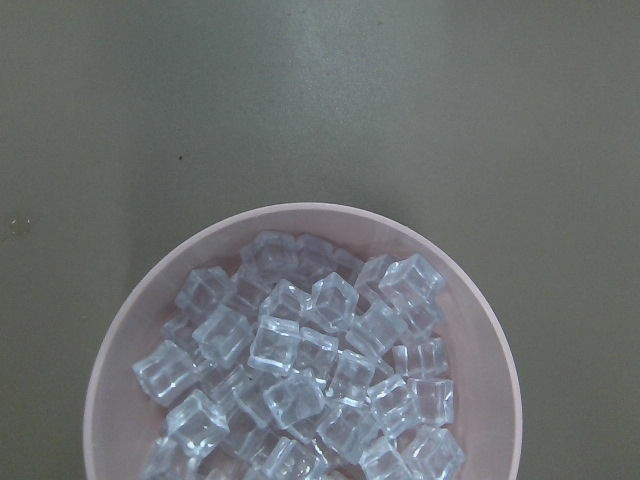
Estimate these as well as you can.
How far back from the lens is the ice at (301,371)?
It's about 243 mm away.
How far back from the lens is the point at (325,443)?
It's about 241 mm away.
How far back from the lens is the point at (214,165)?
It's about 318 mm away.
